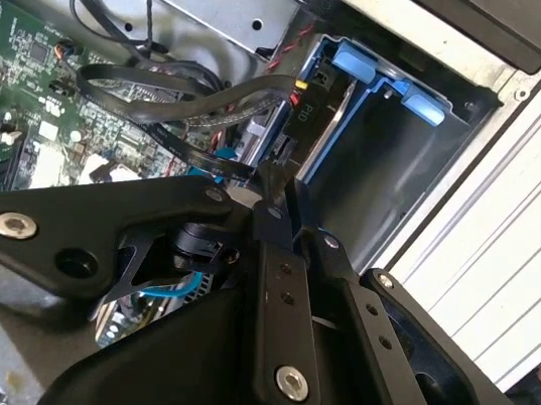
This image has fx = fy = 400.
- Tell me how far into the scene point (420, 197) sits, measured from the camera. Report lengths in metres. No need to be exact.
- I'd estimate 0.17 metres.
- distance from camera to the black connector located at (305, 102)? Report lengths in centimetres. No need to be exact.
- Around 16 centimetres.
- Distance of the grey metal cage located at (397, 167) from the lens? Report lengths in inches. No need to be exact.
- The depth is 8 inches.
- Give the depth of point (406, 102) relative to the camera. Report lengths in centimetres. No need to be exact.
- 15 centimetres from the camera.
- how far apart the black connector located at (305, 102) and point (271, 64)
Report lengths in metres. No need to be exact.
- ~0.06 metres
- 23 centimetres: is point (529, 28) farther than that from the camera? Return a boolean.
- false
